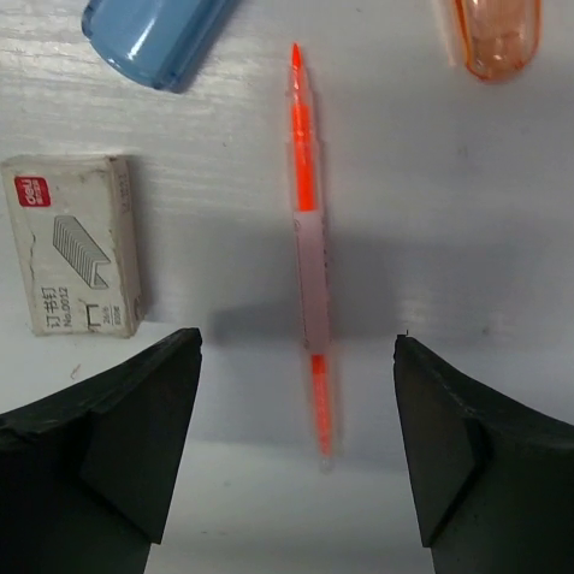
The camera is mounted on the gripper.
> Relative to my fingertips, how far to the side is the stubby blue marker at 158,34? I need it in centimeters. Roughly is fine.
Left: 3 cm
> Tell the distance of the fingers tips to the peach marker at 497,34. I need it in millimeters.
Approximately 104 mm
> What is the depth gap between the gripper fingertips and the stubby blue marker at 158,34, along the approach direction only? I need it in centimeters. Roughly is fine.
Approximately 4 cm
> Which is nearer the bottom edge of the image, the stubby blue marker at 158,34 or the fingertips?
The fingertips
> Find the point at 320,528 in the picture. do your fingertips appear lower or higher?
Higher
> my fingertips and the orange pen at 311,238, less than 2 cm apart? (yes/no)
No
